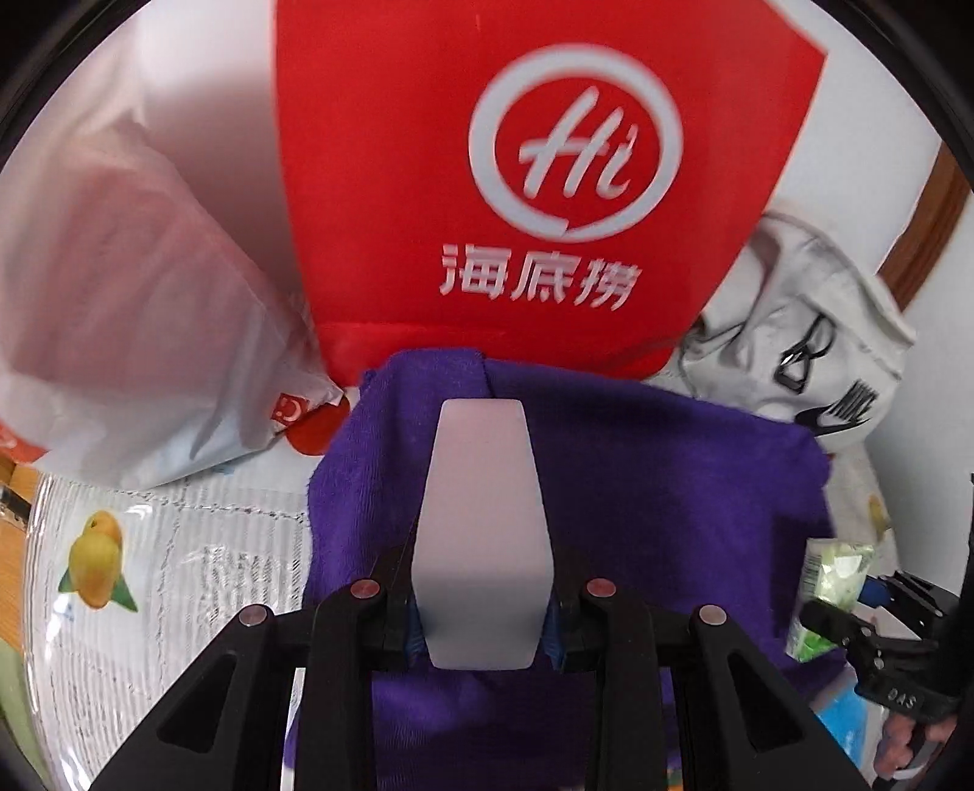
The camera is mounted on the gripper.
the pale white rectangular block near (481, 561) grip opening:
3.0 centimeters
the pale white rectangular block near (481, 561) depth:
7.5 centimeters
